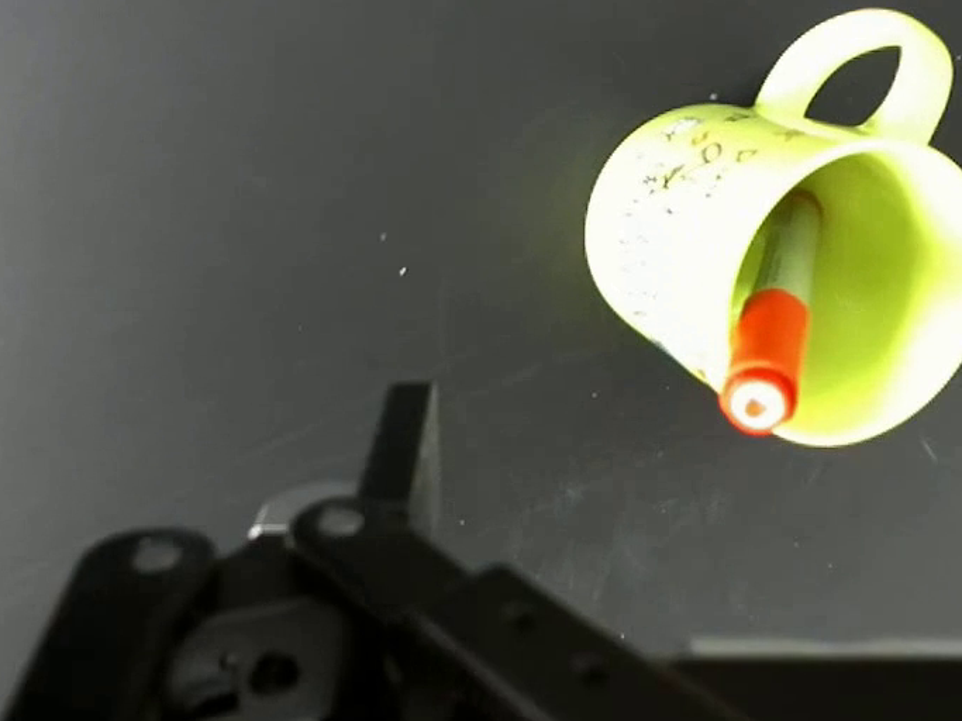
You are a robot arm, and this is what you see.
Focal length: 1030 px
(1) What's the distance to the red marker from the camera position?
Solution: 256 mm
